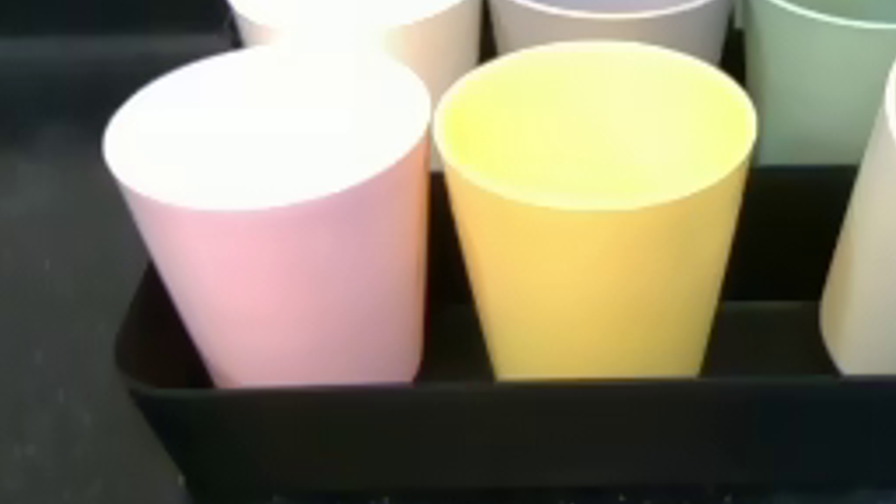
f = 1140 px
**Which way, left or right, should the yellow cup seen at (596, 131) be dragged across the image to reach the black tray seen at (768, 425)?**
right

**relative to the pink cup seen at (264, 145), is the black tray seen at (768, 425) left or right in the picture?**
right

**With respect to the picture, does the pink cup seen at (264, 145) head down or up to reach the black tray seen at (768, 425)?**
down

**Based on the image, is the yellow cup seen at (596, 131) more than 29 millimetres across? (Y/N)**
Y

**Is the pink cup seen at (264, 145) under 40 millimetres across? (Y/N)**
N

**On screen, relative to the yellow cup seen at (596, 131), is the black tray seen at (768, 425) up or down?**
down

